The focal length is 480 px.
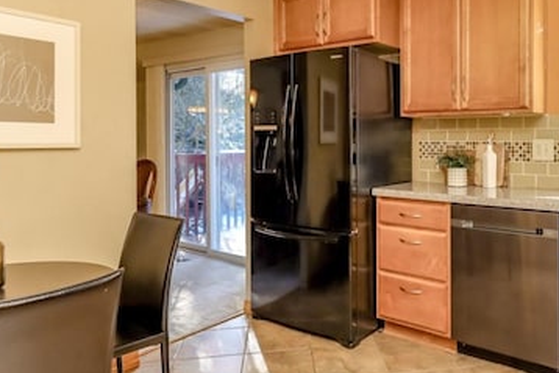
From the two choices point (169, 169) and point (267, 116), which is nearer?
point (267, 116)

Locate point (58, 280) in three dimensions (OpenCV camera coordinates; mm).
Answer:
(-803, 344, 1979)

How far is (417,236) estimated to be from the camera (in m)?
2.76

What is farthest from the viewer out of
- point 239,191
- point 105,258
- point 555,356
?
point 239,191

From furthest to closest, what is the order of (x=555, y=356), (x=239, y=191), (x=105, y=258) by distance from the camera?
(x=239, y=191), (x=105, y=258), (x=555, y=356)

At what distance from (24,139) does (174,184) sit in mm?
3154

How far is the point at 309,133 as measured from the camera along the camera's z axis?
9.69 feet

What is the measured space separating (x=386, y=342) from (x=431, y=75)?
1693mm

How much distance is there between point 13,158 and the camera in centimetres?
244

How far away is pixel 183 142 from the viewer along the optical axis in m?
5.45

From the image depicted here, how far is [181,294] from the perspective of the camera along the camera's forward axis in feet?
13.6

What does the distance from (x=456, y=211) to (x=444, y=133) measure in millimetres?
818

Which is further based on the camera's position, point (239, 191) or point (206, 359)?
point (239, 191)

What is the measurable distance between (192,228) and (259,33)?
8.94ft

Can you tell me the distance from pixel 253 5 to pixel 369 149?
1.34 metres

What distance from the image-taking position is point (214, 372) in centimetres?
272

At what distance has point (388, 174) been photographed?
3.10 m

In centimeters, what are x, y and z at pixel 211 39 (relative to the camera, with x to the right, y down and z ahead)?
(-64, -144, 482)

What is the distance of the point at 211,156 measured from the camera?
5.10 m

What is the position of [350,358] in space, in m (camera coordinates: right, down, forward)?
(0.42, 0.98, 2.76)

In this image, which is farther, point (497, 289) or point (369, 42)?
point (369, 42)

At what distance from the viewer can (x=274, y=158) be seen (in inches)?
125

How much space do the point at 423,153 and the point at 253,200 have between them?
124cm
